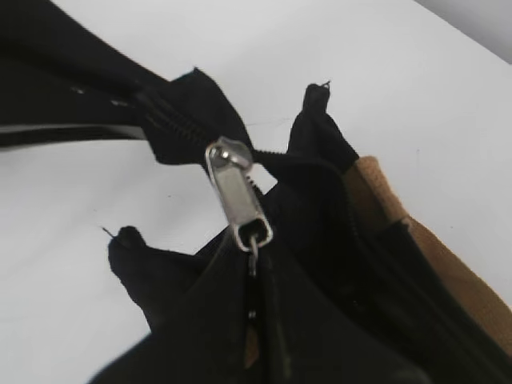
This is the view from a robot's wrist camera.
Operator: Need to align with the silver zipper @ <238, 199>: what's my horizontal and vertical correction?
(A) 4 millimetres to the left / 22 millimetres up
(B) 4 millimetres to the left / 22 millimetres down
Robot: (A) 4 millimetres to the left / 22 millimetres up
